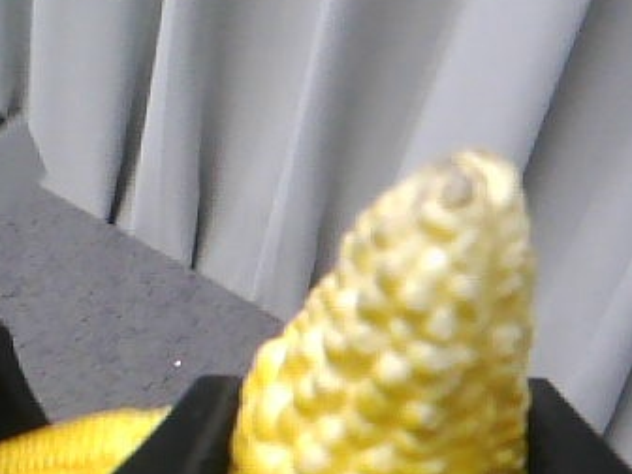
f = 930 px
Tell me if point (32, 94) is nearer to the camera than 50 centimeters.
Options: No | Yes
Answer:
No
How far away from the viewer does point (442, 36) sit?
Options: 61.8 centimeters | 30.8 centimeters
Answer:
61.8 centimeters
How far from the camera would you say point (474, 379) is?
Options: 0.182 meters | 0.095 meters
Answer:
0.095 meters
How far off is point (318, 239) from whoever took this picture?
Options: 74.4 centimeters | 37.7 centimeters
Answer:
74.4 centimeters
